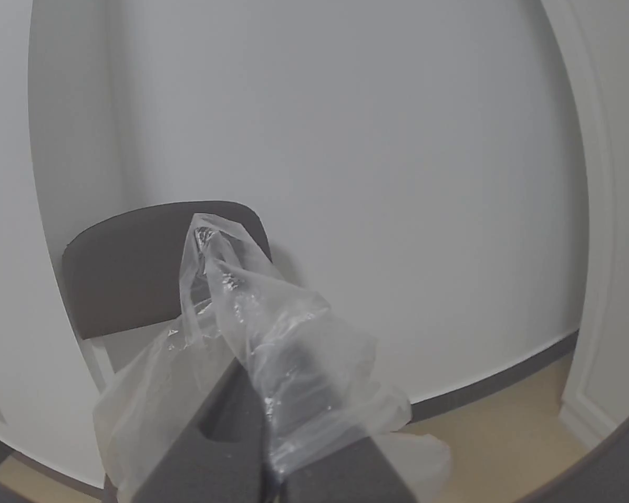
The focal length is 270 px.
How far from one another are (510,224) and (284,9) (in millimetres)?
821

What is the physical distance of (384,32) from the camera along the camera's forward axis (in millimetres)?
527

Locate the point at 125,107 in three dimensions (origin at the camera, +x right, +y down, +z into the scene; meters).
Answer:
(-0.478, -0.353, 0.522)

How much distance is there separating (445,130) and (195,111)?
0.62 m

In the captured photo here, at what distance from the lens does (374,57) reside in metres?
0.54

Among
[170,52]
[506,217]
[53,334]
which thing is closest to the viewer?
[53,334]

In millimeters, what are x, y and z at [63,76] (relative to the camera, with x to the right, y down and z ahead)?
(-517, -344, 336)

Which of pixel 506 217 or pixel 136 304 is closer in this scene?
pixel 136 304

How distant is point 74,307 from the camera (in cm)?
36.0

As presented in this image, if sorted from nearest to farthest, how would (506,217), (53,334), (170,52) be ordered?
(53,334) → (170,52) → (506,217)

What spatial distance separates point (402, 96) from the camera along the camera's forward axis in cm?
57.4

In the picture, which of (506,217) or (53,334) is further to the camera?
(506,217)

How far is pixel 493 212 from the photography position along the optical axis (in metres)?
0.67

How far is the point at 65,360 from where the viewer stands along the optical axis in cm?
38.9

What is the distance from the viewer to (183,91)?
527mm

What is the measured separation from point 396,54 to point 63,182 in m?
0.79

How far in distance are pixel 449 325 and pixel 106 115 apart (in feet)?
3.51

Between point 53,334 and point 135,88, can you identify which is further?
point 135,88

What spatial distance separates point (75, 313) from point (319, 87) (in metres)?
0.68

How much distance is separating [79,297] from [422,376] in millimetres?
869

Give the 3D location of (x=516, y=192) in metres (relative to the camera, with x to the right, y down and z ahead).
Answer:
(0.563, -0.135, 0.661)

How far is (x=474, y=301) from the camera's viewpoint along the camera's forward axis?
727mm

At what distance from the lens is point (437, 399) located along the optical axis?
80.2 cm
